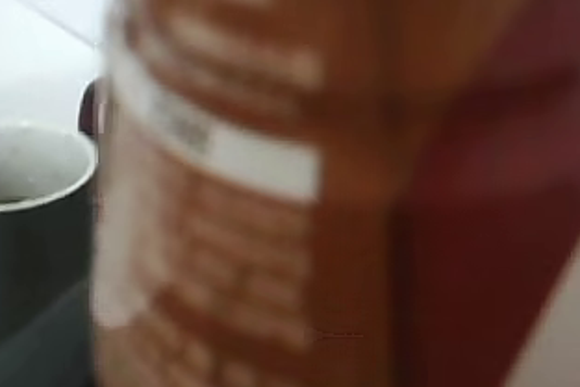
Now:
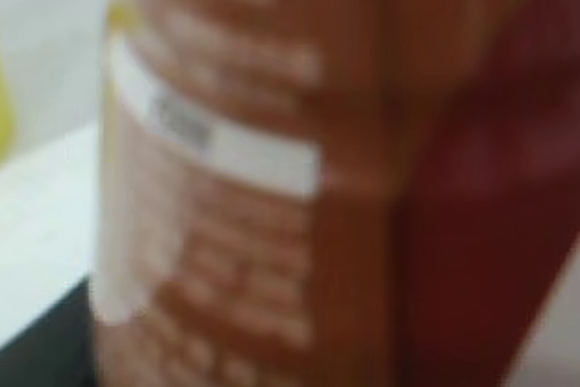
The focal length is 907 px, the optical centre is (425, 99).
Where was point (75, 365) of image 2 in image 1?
on the gripper
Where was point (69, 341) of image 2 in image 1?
on the gripper
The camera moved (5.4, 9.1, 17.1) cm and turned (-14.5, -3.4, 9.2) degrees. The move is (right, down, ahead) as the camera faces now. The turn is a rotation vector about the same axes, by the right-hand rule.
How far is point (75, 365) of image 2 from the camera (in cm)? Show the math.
Same point in image 1: it moves with the camera, so can't triangulate
Estimated depth ≈ 8.4 cm
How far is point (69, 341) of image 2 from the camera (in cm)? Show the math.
Same point in image 1: it moves with the camera, so can't triangulate
Estimated depth ≈ 8.8 cm
